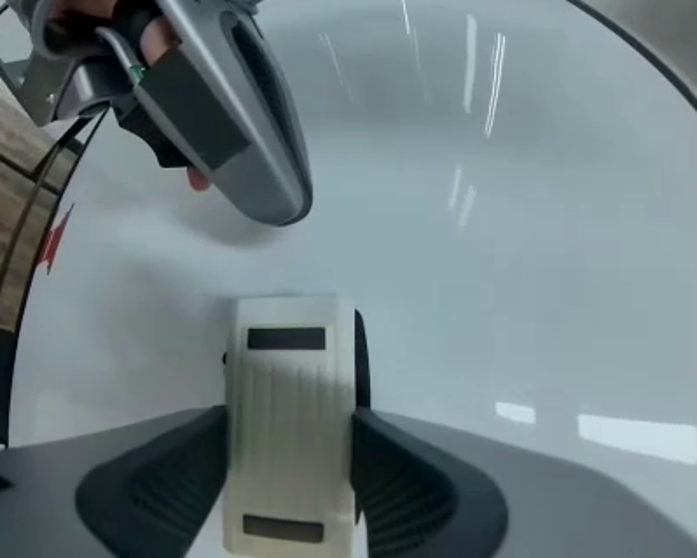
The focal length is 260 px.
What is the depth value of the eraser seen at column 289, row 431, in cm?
9 cm
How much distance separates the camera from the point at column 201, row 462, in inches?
3 in
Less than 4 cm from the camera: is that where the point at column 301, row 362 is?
no
